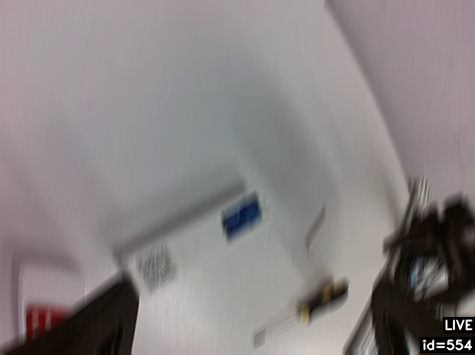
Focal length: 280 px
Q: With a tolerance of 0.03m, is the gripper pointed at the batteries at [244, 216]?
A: No.
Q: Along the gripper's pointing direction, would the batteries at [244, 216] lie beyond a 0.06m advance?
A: Yes.
